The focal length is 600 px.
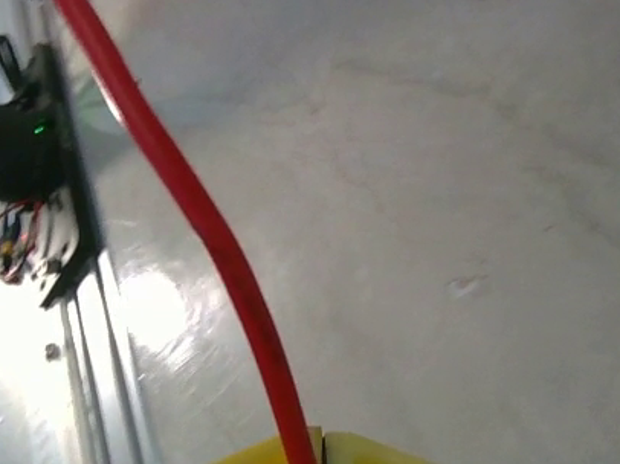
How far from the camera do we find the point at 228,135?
0.832ft

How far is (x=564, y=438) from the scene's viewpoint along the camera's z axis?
134mm

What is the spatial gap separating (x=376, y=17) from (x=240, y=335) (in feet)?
0.41

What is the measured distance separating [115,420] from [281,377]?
0.25 metres

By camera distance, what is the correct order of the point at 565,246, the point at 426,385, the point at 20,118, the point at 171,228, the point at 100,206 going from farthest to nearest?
1. the point at 20,118
2. the point at 100,206
3. the point at 171,228
4. the point at 426,385
5. the point at 565,246

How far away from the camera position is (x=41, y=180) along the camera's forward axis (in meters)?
0.38

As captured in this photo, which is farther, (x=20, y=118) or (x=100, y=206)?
(x=20, y=118)

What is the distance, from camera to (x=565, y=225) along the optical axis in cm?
14.2

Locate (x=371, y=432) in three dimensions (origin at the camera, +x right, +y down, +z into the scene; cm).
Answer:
(1.8, 5.9, 17.5)

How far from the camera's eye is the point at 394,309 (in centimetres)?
17.6

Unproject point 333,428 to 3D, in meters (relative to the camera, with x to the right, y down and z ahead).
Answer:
(0.007, 0.061, 0.186)

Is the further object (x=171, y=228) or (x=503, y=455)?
(x=171, y=228)

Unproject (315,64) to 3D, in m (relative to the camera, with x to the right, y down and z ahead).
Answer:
(0.002, -0.061, 0.218)

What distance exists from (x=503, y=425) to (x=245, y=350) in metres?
0.11

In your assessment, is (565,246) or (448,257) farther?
(448,257)

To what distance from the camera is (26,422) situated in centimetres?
37.3

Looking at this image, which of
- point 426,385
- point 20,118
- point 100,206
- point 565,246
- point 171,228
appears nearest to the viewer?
point 565,246

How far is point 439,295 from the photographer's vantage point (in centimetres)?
16.5

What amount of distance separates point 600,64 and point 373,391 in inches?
4.20

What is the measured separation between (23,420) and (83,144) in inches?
7.02

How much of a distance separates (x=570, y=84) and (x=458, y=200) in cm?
4.0

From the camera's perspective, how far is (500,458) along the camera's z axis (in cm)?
14.5

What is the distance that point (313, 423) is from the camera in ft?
0.63
